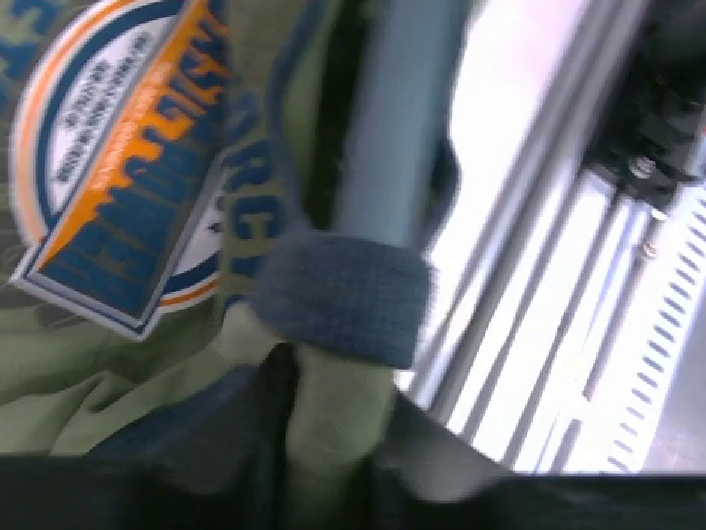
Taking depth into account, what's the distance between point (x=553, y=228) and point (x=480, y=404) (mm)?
118 millimetres

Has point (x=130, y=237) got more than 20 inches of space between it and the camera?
no

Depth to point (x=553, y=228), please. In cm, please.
36.8 centimetres

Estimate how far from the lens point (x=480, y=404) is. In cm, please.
33.3 centimetres

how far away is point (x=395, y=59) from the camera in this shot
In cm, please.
9.5 centimetres

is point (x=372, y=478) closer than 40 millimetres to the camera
no

